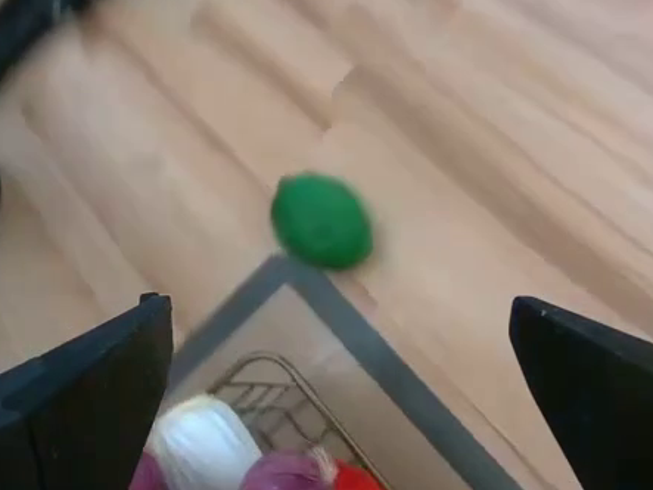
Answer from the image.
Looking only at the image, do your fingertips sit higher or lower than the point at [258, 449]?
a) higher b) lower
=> a
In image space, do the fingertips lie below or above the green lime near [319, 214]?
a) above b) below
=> b
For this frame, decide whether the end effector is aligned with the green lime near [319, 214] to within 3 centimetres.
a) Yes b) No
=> b
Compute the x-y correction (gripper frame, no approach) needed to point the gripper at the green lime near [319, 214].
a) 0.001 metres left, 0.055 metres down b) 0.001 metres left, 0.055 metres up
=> a
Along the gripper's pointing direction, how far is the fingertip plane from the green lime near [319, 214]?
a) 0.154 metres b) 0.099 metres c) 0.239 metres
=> c
